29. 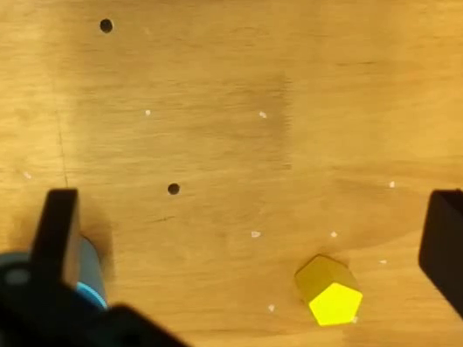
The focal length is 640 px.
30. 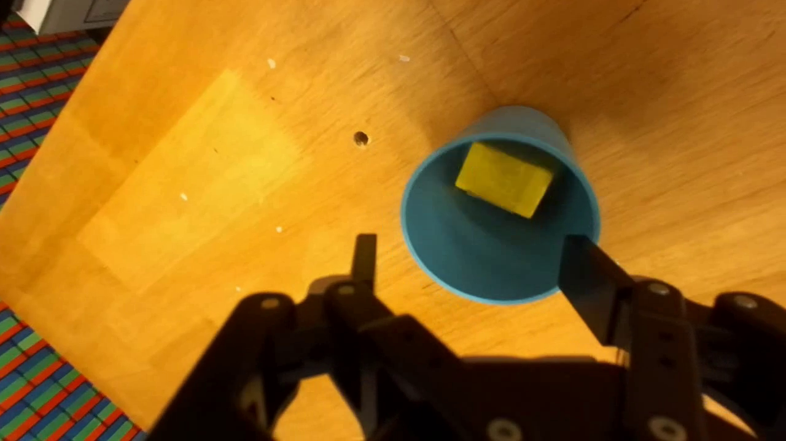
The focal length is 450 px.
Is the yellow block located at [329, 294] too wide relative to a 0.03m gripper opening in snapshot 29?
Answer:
yes
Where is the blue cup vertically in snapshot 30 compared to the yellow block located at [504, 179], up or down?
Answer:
down
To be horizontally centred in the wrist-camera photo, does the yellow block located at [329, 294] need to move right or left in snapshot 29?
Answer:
left
